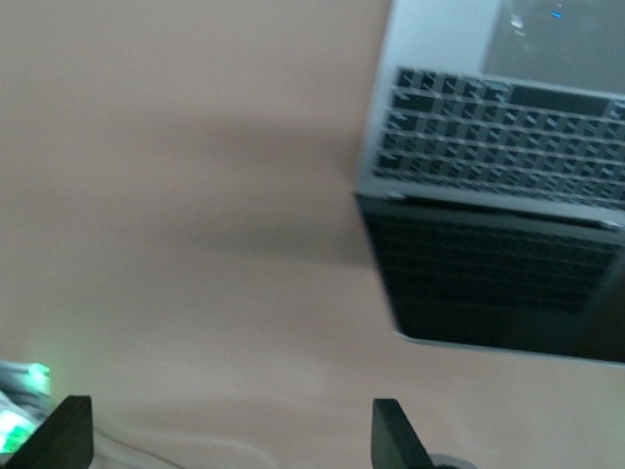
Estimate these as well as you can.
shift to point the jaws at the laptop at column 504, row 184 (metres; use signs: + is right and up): (0.237, 0.078)
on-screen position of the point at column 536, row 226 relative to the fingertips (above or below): above
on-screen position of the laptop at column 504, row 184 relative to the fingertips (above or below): above
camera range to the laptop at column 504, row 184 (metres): 0.448
